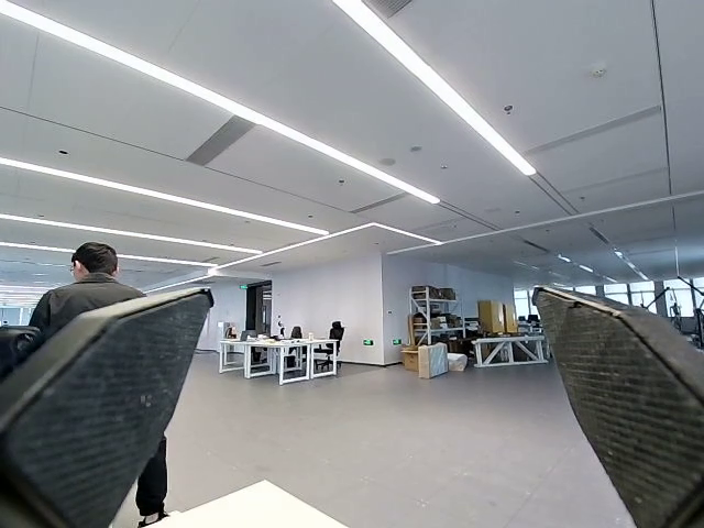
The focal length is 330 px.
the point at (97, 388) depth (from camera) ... 5.7 centimeters.
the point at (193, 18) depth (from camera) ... 167.1 centimeters.
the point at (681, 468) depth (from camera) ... 5.2 centimeters.
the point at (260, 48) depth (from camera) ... 186.5 centimeters.
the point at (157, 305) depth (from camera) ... 7.3 centimeters.
